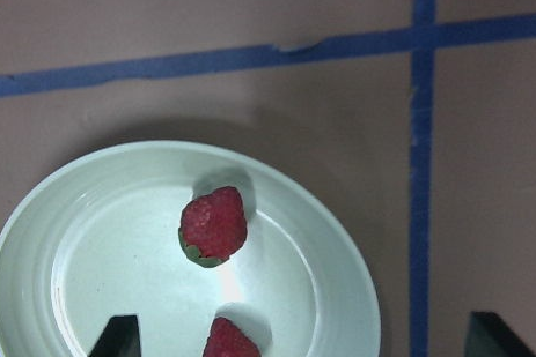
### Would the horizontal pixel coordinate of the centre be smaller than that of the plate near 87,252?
No.

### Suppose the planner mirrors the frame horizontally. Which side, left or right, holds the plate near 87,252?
Right.

